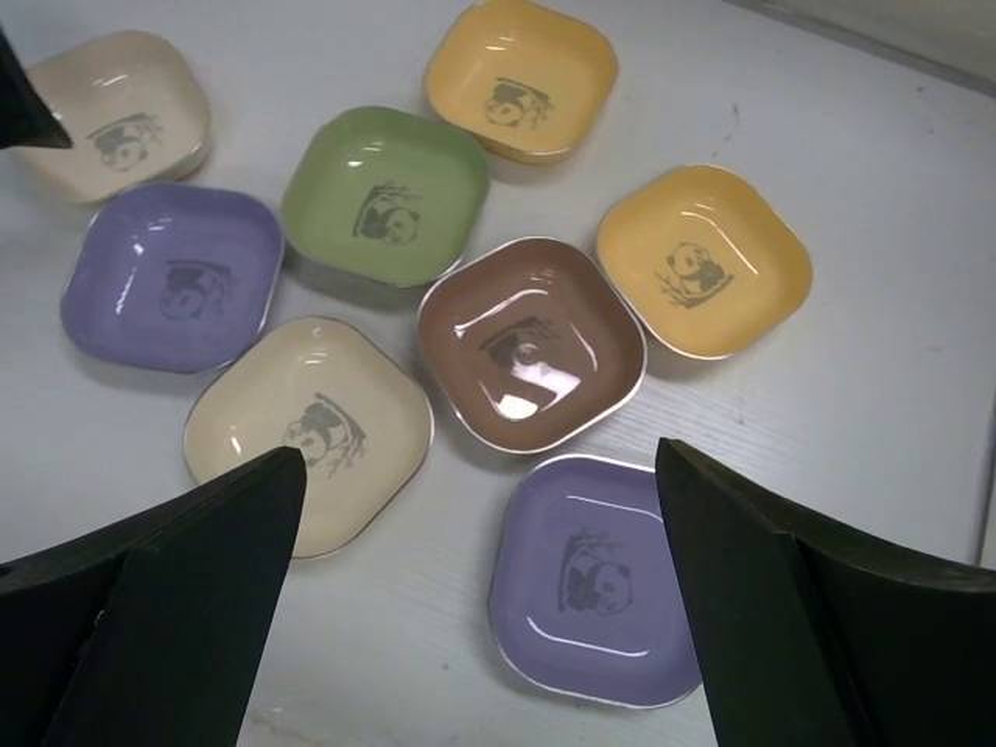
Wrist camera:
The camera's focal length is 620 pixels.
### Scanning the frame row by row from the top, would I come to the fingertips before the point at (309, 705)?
Yes.

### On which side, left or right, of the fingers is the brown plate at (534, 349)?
Right.

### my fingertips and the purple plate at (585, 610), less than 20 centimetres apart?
No.

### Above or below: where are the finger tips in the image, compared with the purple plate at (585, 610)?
Above.

